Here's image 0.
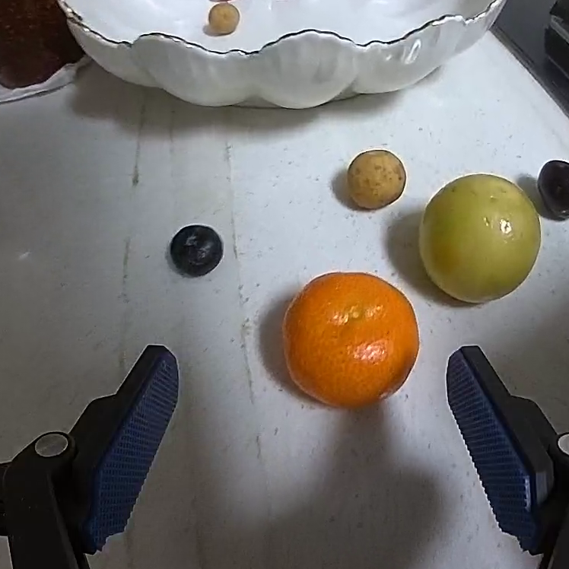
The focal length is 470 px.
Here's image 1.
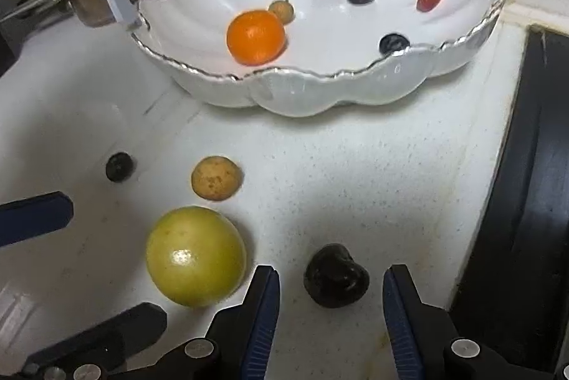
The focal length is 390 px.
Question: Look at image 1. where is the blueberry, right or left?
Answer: left

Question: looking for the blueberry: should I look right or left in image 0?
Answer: left

